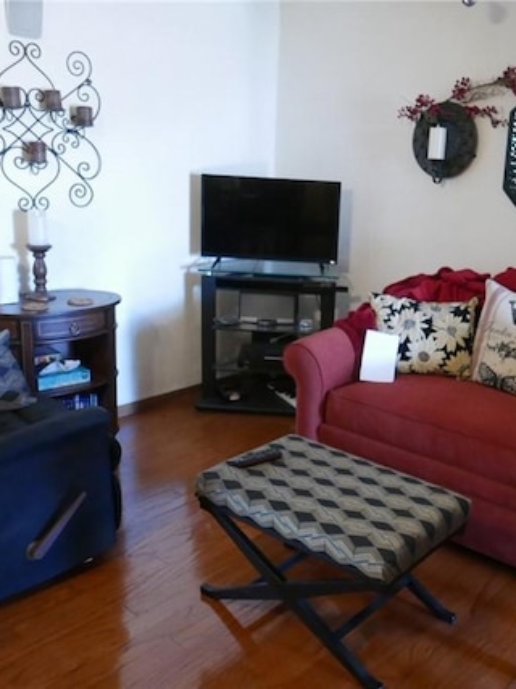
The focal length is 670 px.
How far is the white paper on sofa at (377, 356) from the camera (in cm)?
291.0
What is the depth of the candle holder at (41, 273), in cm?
296.9
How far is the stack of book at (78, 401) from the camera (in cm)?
312.7
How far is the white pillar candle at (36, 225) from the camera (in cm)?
291.6
